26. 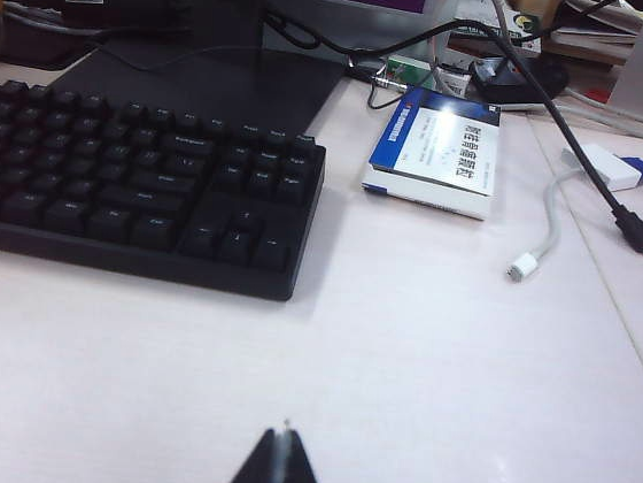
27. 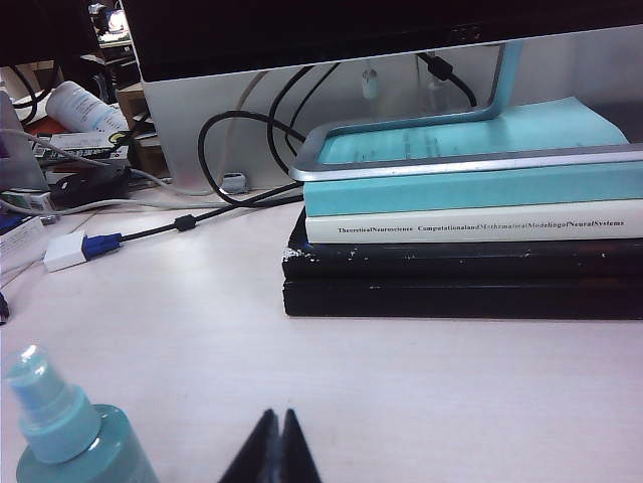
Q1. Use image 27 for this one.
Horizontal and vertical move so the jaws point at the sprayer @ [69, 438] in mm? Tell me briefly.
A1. Approximately 90 millimeters to the left and 74 millimeters down.

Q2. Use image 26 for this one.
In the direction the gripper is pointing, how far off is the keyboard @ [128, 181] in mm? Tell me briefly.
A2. 225 millimeters in the pointing direction.

